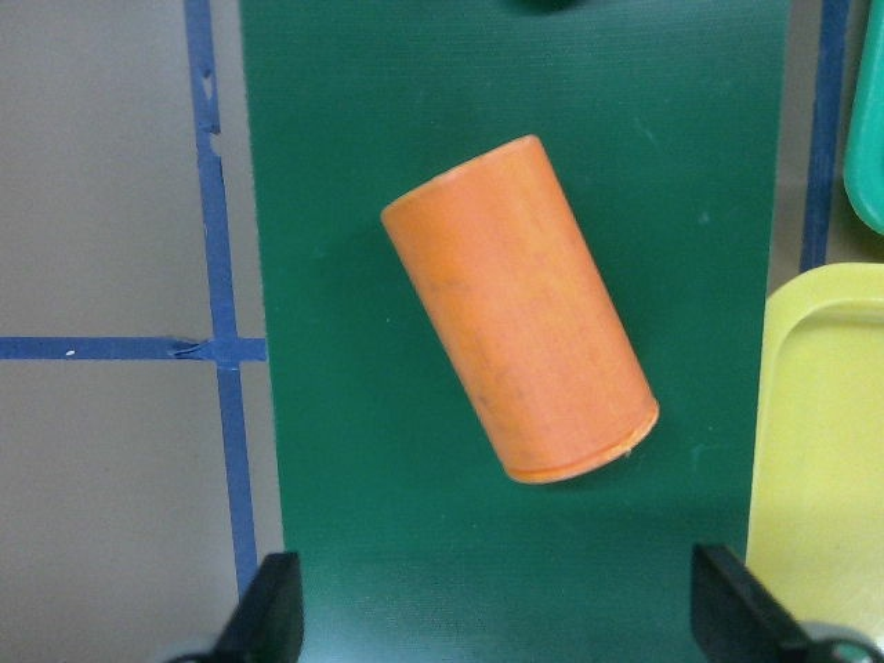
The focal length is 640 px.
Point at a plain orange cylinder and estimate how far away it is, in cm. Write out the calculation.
Pixel: (486, 238)
Opposite edges: (454, 167), (598, 466)
Apparent size = sqrt((598 - 454)^2 + (466 - 167)^2) = 332 px
Real size ≈ 8.3 cm
Depth = focal length * real size / apparent size = 640 * 8.3 / 332 = 16.0 cm
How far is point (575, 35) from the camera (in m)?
0.175
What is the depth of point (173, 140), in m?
0.253
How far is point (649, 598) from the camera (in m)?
0.207
